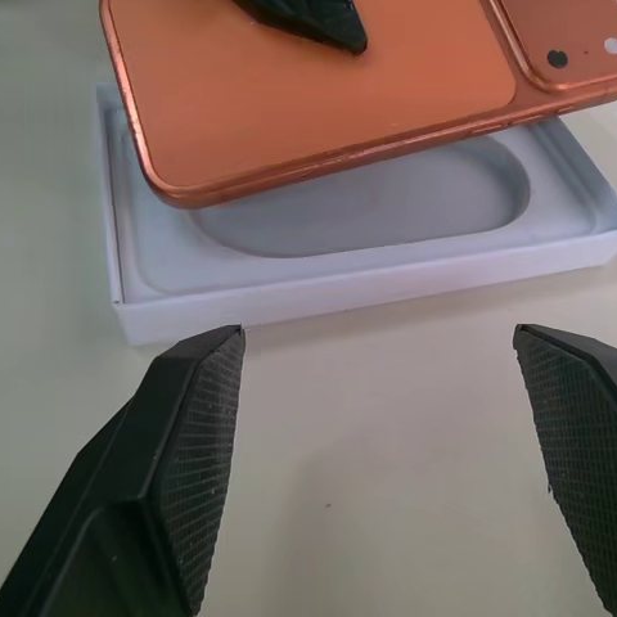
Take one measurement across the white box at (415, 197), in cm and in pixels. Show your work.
Real span ≈ 18.8 cm
Endpoints: (104, 215), (610, 186)
Span in the image = √((610 - 104)² + (215 - 186)²) = 507 px
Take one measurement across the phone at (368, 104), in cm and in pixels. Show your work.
Real span ≈ 15.5 cm
Endpoints: (125, 104), (599, 104)
Span in the image = 599 - 125 = 474 px
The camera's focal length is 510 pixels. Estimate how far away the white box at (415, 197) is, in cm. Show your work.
Distance = focal length · real span / span in the image = 510 · 18.8 / 507 = 18.9 cm
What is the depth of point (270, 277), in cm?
16.7
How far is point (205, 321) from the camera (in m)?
0.15
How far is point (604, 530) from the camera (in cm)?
6.9
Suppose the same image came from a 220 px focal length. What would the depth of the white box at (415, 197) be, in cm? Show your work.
Distance = focal length · real span / span in the image = 220 · 18.8 / 507 = 8.2 cm
